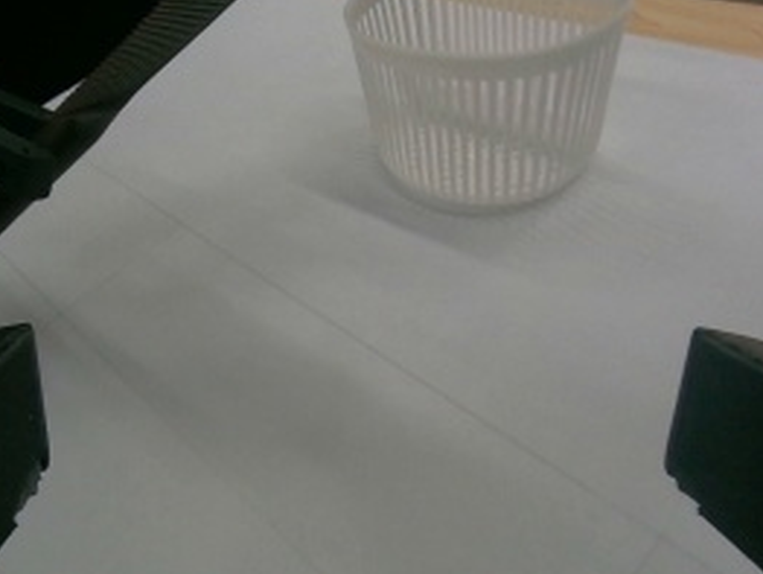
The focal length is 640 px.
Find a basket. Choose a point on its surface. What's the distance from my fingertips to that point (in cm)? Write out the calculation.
Where the fingertips would meet: pixel (345, 350), depth: about 11.2 cm
Basket: pixel (484, 39), depth: about 36.6 cm
Forward = object depth - fingertip depth = 36.6 - 11.2 = 25.4 cm
Right of the fingertips: about 10.1 cm
Down from the fingertips: about -16.6 cm
Distance = sqrt(forward^2 + right^2 + down^2) = sqrt(25.4^2 + 10.1^2 + (-16.6)^2) = 32.0 cm
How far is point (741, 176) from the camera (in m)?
0.322
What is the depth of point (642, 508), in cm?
23.1
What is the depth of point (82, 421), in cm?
31.9
